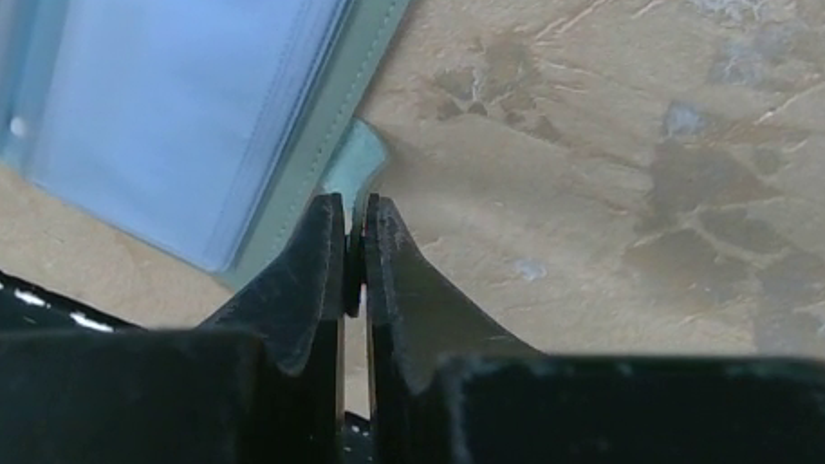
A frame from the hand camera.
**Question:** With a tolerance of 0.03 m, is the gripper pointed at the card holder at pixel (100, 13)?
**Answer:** No

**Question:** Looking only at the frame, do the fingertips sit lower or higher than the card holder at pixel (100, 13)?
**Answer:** Lower

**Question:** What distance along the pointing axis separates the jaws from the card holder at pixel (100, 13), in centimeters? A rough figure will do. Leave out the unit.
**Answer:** 5

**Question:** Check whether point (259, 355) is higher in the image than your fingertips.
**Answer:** No

